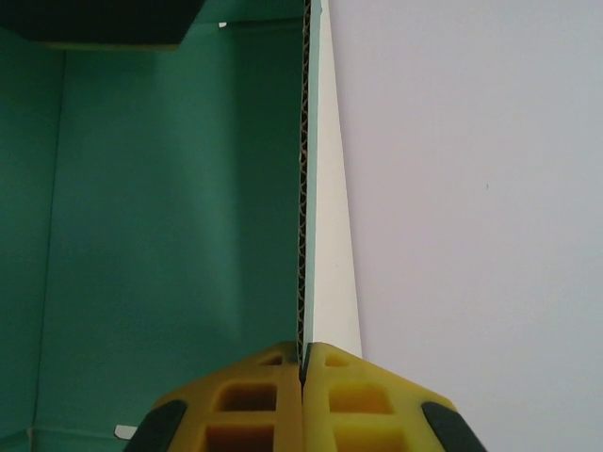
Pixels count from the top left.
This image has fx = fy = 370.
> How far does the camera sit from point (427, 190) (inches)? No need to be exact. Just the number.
18
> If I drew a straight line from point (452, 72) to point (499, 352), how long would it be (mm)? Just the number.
356
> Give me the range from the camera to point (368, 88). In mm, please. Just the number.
460
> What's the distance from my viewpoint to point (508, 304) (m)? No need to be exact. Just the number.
0.46
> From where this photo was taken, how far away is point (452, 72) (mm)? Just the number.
418
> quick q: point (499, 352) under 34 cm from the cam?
no
